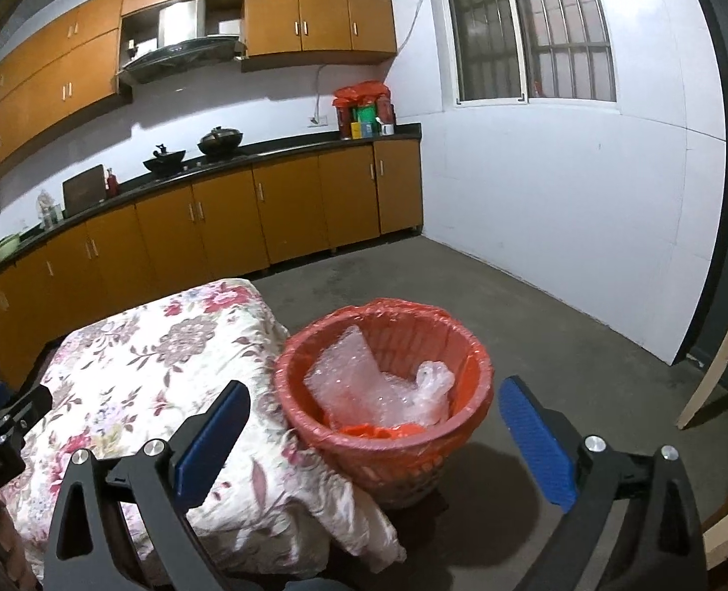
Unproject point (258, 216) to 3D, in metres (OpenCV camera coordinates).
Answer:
(-0.644, -0.478, 1.758)

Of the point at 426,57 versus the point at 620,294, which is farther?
the point at 426,57

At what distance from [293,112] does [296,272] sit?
50.12 inches

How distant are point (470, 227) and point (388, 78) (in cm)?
142.2

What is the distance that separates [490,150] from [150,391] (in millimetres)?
1772

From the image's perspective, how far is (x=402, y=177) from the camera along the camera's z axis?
6.751 feet

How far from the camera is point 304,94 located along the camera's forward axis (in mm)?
2001

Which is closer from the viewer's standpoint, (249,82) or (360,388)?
(360,388)

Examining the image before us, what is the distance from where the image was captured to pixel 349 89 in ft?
6.64

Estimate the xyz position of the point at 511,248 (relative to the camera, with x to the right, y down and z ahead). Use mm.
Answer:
(827, -263, 1568)

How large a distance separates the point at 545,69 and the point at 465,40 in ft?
2.19

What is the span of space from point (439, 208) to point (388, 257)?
0.51 m

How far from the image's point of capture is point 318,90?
203.3 cm

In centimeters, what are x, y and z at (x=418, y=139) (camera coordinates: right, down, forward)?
(38.5, -112.3, 197.9)

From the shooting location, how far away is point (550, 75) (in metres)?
1.08

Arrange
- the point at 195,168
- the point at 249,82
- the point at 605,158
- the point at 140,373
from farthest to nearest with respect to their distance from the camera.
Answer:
the point at 249,82 > the point at 195,168 > the point at 605,158 > the point at 140,373

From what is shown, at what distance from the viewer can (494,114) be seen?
133.7 centimetres

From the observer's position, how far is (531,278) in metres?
1.49

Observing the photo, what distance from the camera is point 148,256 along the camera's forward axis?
4.986 ft

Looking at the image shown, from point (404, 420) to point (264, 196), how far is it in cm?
165.6

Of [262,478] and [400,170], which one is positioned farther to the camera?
[400,170]

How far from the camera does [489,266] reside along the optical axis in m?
1.77

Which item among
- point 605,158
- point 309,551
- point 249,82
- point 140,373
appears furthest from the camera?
point 249,82
